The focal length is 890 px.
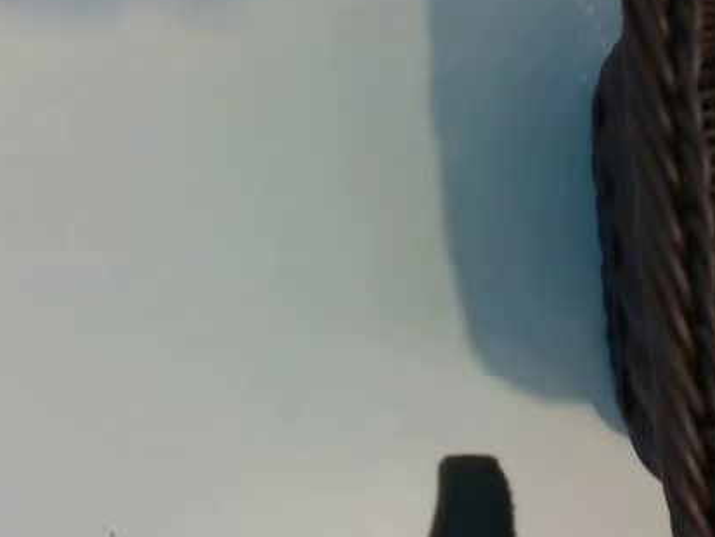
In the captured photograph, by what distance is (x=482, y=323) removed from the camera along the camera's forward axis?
0.345m

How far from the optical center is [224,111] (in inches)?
12.57

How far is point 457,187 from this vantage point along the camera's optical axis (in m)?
0.339

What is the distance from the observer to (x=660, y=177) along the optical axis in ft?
0.805

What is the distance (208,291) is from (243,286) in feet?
0.041

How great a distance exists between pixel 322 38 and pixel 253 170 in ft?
0.180

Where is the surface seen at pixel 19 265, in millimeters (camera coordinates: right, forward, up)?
(-116, 310, 1)

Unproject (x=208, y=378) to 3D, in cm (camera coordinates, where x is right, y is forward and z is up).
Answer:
(-5.4, 32.6, -3.9)

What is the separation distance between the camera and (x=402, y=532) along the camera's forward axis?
0.345 metres

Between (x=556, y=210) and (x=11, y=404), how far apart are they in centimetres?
21.1

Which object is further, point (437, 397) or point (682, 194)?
point (437, 397)

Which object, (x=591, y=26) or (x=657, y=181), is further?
(x=591, y=26)

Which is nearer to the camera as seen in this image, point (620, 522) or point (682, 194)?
point (682, 194)

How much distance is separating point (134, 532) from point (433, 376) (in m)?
0.121

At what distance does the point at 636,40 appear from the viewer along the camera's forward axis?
0.802 ft

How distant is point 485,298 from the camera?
1.130ft

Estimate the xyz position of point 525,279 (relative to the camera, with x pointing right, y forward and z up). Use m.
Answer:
(0.065, 0.347, -0.004)

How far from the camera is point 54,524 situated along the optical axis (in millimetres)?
319

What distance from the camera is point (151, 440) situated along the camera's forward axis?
1.061ft

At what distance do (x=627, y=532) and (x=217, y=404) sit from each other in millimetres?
171

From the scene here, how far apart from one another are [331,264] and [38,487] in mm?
128
